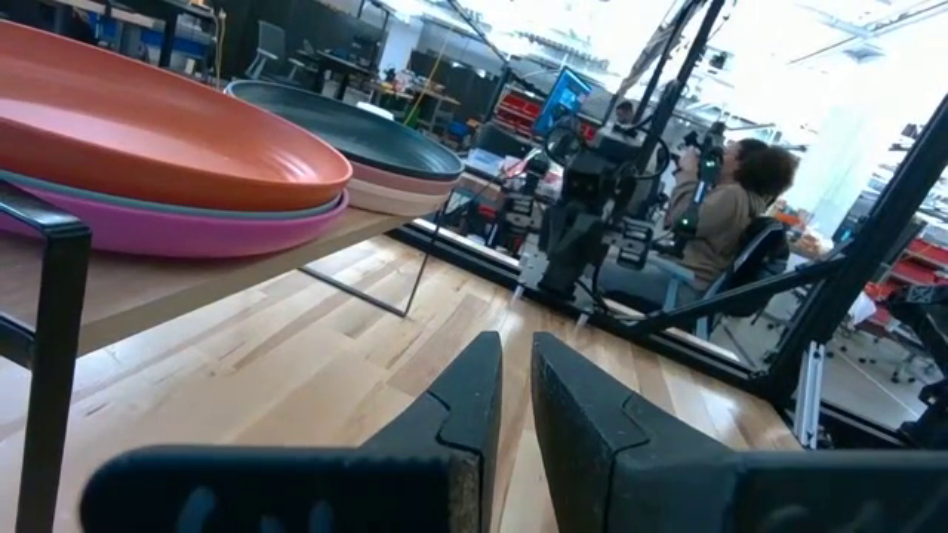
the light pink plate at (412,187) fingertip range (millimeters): 261
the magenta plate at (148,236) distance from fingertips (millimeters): 143
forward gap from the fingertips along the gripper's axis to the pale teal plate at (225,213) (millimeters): 83
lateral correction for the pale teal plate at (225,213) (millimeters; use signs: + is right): -107
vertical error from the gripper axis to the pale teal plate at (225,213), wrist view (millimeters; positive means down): -13
